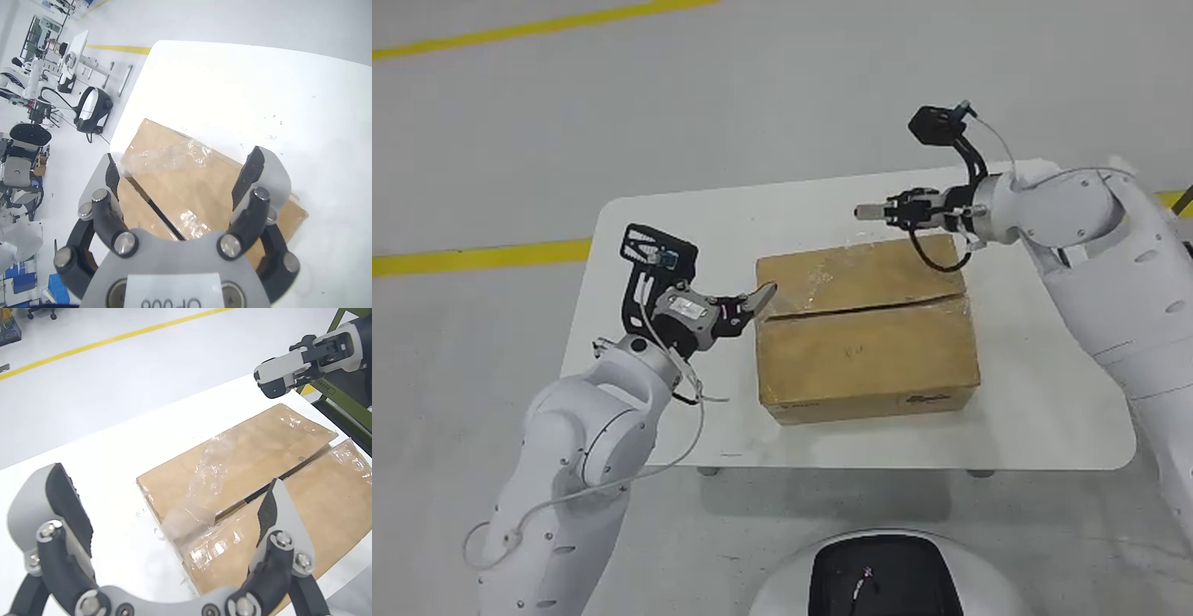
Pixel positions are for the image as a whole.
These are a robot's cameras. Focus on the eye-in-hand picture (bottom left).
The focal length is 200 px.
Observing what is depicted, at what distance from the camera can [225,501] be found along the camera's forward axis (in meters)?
0.288

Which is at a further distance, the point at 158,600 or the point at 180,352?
the point at 180,352

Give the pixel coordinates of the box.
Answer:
(287,483)

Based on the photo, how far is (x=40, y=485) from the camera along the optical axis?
0.079m

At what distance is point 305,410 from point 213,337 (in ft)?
5.768

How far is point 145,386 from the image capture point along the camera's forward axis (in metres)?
1.611

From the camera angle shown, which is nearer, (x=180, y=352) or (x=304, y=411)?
(x=304, y=411)

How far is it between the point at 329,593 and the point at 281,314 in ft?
9.309

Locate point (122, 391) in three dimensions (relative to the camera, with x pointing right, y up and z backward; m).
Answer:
(-0.494, 0.550, -1.574)

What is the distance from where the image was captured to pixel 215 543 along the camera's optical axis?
256 millimetres

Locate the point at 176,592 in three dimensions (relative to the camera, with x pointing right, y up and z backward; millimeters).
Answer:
(-17, -243, -364)

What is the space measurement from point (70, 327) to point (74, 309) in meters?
0.471

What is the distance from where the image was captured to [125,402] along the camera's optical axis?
1508 mm

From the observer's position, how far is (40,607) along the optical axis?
68 mm

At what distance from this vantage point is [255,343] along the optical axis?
196.6 cm

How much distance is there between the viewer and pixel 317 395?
1.554 meters

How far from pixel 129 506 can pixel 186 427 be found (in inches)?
10.64

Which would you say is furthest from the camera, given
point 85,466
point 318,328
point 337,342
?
point 318,328
